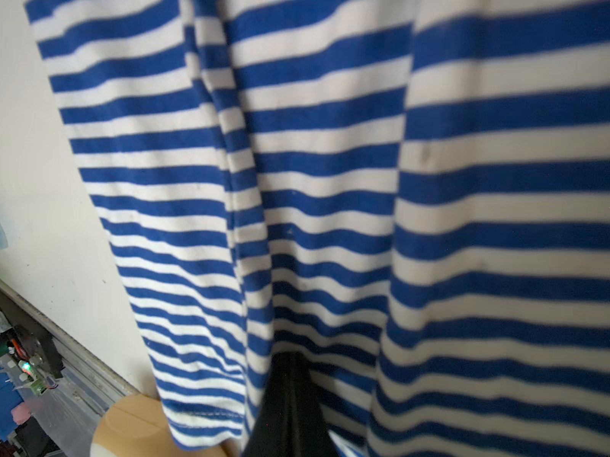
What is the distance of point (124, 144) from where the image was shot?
0.250 feet

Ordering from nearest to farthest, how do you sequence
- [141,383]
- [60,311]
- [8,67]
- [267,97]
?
1. [267,97]
2. [8,67]
3. [141,383]
4. [60,311]

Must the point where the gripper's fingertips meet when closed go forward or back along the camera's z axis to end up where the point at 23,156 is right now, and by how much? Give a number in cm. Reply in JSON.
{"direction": "forward", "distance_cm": 4.1}

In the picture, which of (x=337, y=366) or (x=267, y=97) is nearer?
(x=267, y=97)

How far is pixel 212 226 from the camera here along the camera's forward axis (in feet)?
0.264

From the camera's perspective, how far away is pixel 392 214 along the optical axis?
2.39 inches

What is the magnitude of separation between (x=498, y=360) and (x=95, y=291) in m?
0.206

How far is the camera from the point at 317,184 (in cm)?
6.3

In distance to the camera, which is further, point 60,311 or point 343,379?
point 60,311

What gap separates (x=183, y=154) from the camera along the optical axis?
2.83 inches

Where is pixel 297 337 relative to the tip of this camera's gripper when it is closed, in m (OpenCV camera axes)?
(0.005, -0.014, -0.009)

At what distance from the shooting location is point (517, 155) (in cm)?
4.9

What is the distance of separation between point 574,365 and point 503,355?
1.3 cm

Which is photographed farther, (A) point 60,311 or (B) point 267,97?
(A) point 60,311

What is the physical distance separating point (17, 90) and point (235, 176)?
142 mm

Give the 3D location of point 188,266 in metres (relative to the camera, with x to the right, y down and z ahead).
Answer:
(-0.041, 0.013, 0.088)

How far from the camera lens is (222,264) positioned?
8.6 centimetres

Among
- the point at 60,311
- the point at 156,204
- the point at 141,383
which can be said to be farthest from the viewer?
the point at 60,311

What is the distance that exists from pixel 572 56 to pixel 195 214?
3.46 inches

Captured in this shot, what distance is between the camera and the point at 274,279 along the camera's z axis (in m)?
0.081

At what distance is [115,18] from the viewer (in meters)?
0.062

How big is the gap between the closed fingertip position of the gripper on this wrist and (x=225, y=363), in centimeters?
2.8

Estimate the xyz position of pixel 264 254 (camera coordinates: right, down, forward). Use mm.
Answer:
(-12, 7, 75)

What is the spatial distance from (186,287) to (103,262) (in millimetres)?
82

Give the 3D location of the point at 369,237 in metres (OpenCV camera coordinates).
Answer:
(0.016, 0.002, 0.065)

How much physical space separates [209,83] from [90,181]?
0.071 meters

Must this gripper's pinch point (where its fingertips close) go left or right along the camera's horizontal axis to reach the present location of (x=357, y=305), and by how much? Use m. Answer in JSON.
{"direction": "right", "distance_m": 0.023}
